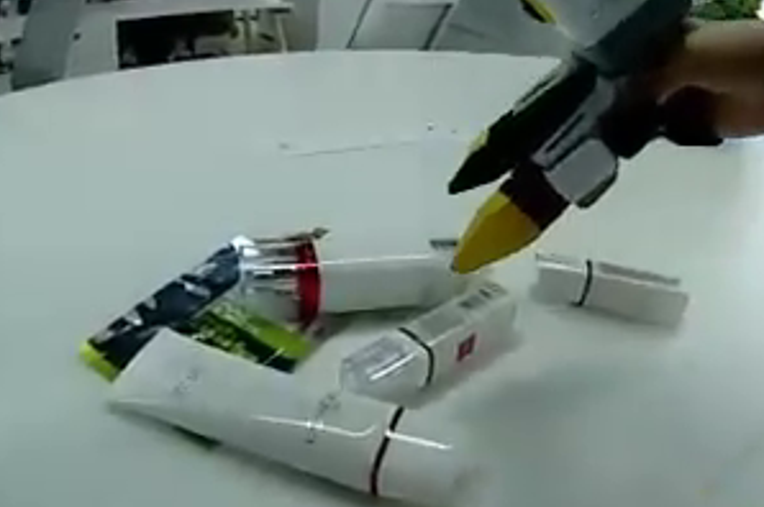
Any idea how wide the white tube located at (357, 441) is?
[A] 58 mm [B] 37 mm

B

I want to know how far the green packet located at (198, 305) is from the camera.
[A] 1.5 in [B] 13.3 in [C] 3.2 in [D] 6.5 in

B

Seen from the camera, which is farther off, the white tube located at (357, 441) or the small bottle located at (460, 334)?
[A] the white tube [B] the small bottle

B

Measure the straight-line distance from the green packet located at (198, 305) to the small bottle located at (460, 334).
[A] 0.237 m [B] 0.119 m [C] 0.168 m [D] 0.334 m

C

